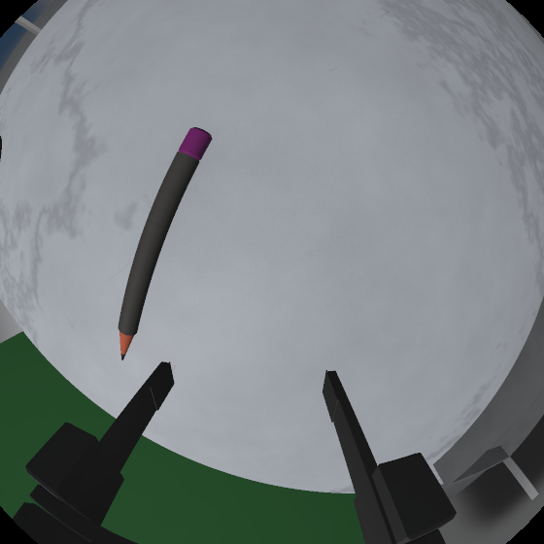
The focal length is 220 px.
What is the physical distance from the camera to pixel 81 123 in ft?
0.25

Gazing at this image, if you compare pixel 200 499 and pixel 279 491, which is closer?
pixel 200 499

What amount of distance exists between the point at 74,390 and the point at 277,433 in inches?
18.49

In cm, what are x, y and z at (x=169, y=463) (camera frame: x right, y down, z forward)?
(-19.6, 36.6, 28.2)

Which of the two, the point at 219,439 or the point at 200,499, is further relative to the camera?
the point at 200,499

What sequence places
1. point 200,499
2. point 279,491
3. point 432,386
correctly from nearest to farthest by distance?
point 432,386, point 200,499, point 279,491

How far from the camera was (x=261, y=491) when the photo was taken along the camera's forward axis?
30.8 centimetres

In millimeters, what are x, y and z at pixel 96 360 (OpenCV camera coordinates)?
(-111, 56, 103)

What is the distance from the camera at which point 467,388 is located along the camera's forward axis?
0.351ft

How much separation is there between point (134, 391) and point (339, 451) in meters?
0.14

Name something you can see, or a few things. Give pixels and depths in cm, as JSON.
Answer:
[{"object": "pen", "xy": [158, 231], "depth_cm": 7.9}]

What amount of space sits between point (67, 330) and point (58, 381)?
39.8 cm

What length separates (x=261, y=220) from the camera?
0.285 ft

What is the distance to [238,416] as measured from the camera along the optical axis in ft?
0.35

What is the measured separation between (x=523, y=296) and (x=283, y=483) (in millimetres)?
244

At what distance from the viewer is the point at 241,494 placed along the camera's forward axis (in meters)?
0.28

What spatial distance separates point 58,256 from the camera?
9.0 centimetres

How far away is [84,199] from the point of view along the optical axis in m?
0.08
